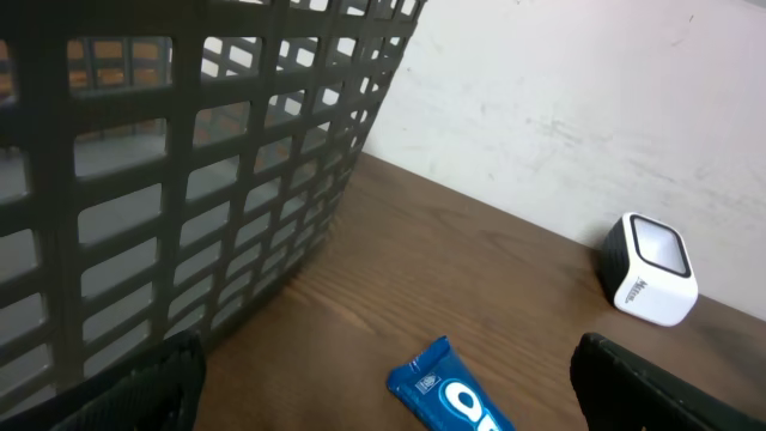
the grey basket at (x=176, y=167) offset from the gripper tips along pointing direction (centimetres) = 4.8
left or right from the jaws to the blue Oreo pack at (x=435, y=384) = right
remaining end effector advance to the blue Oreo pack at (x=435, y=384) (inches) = 4.8
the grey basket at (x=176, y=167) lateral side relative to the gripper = left
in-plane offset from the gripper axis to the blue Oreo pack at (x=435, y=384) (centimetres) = right 3.5, down 15.4
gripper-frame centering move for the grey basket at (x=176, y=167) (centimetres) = left 6.7, up 3.2
